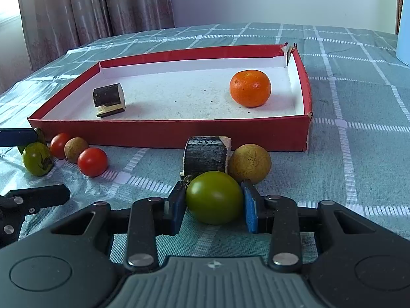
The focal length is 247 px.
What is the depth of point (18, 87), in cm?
49.2
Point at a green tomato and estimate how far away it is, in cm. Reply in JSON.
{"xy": [215, 197], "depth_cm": 12.1}
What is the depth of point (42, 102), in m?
0.371
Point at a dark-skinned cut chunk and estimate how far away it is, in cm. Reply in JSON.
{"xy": [109, 100], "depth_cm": 26.8}
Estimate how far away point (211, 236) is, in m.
0.133
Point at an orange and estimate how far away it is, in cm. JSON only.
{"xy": [250, 89], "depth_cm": 24.9}
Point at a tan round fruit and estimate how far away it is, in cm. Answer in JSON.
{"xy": [250, 162], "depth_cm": 16.3}
